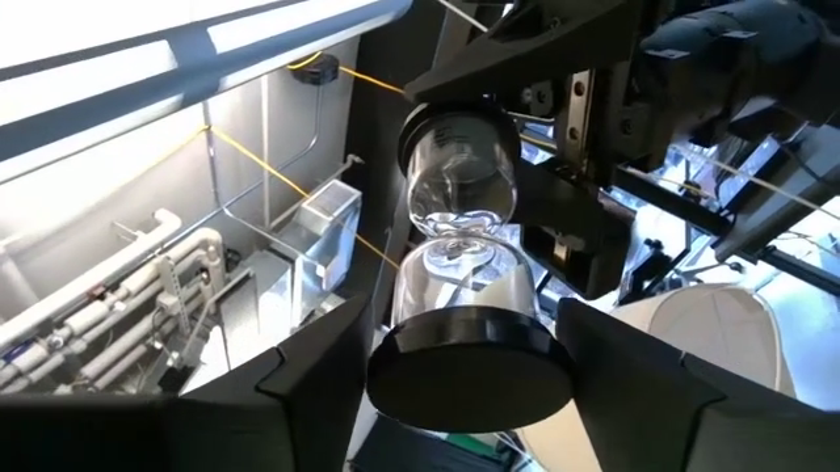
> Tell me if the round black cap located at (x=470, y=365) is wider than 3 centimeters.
yes
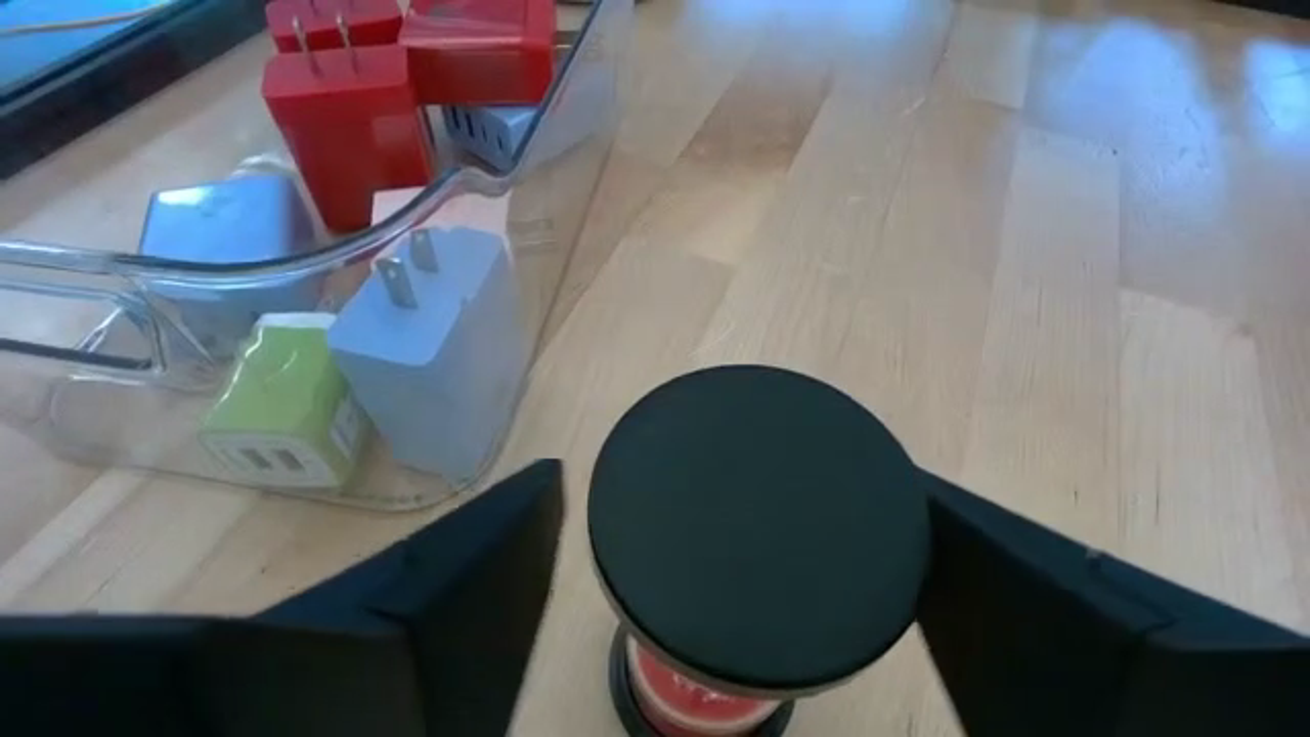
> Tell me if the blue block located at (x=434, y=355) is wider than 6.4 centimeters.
no
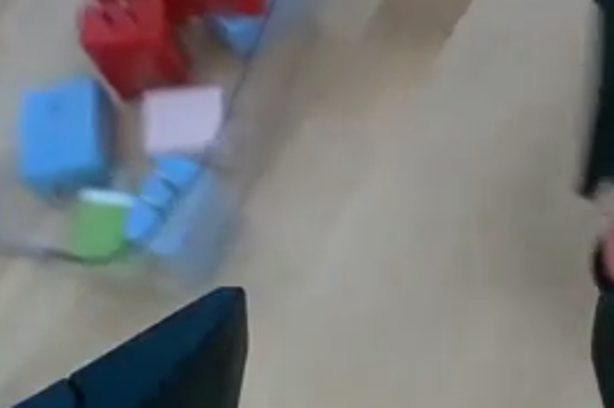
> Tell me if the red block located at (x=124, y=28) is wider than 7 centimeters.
no
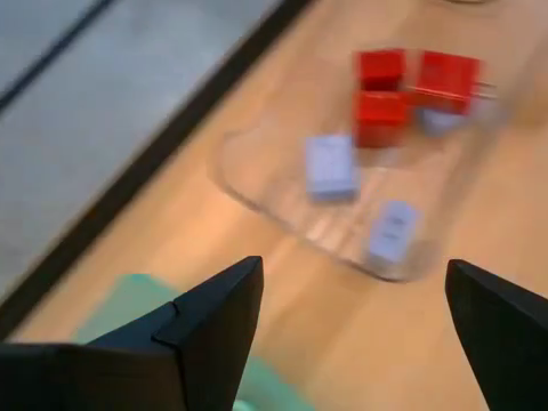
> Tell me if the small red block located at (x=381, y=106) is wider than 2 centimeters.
yes
